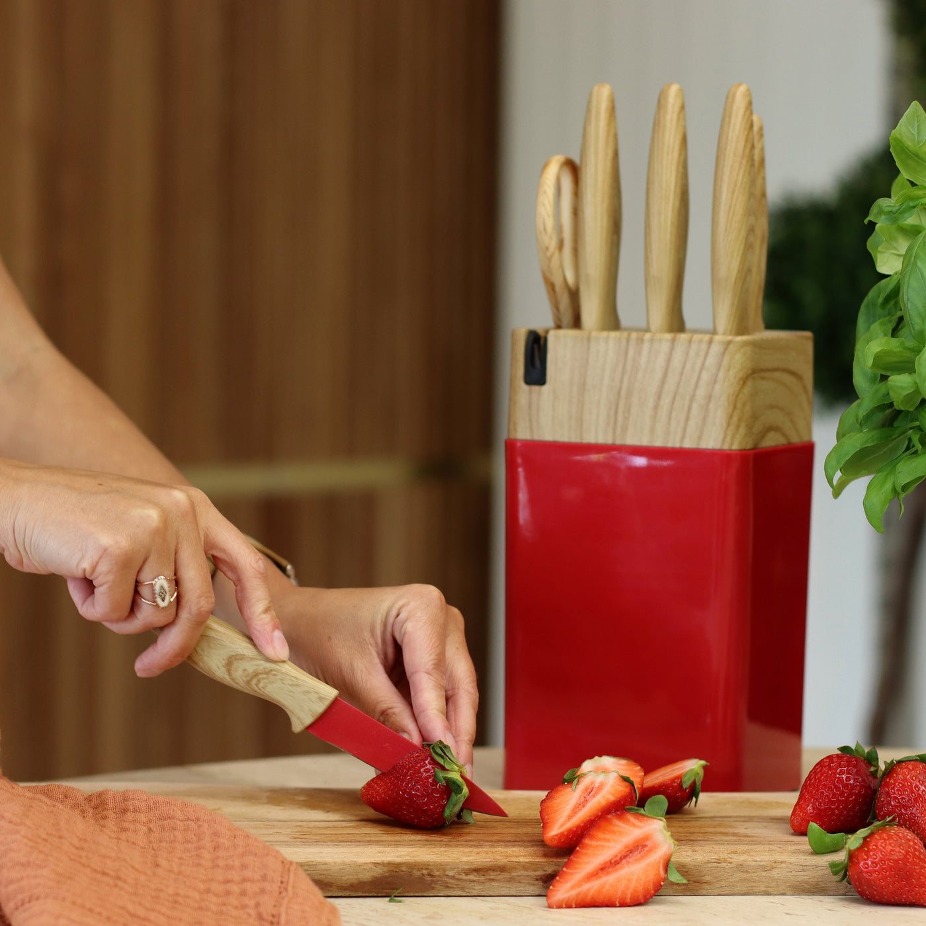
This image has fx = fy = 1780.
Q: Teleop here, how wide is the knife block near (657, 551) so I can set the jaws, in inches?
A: 5.3
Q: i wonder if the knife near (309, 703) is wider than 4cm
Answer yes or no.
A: No
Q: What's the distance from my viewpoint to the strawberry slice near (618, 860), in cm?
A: 67.9
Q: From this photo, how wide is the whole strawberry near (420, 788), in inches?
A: 1.3
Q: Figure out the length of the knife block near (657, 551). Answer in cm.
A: 19.4
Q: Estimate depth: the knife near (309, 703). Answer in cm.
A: 73.6
